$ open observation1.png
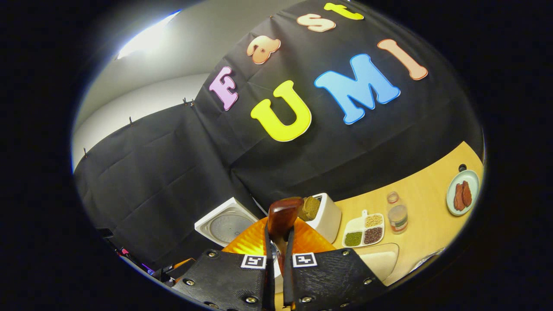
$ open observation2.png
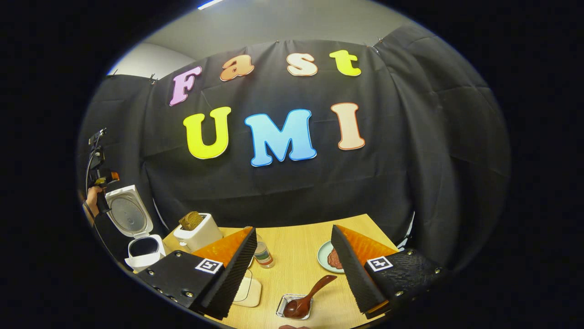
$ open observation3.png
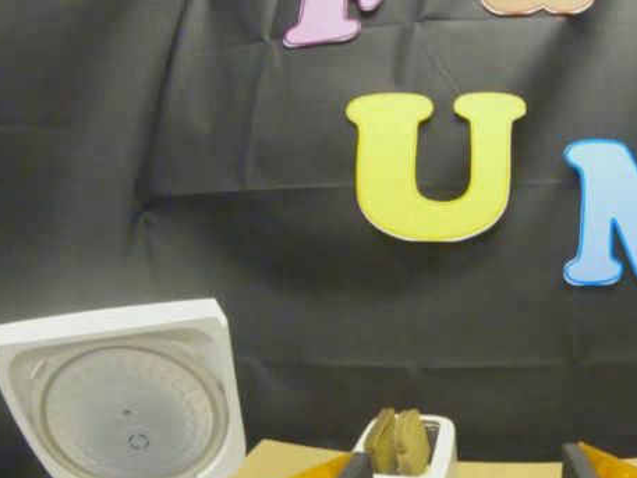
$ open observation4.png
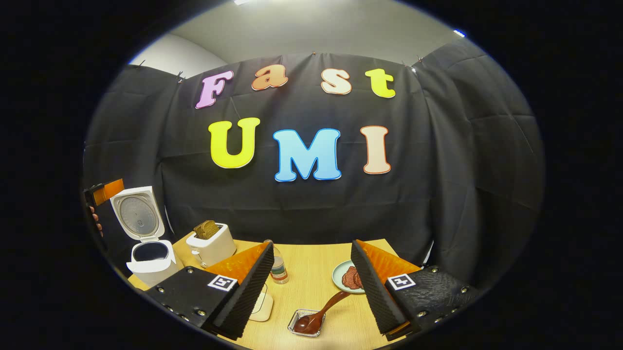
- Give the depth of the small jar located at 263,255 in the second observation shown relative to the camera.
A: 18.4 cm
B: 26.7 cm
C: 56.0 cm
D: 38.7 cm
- D
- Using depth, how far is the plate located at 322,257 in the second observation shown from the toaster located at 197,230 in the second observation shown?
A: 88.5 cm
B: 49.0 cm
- B
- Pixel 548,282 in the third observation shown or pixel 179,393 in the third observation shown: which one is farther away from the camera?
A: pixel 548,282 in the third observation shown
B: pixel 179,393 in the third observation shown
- A
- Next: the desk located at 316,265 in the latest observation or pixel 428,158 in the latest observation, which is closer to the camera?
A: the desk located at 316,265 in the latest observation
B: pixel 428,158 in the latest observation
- A
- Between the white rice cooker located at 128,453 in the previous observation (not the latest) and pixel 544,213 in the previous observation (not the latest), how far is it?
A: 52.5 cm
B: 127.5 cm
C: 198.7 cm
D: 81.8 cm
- D
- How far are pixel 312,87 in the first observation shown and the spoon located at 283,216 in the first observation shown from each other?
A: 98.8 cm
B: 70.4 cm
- B
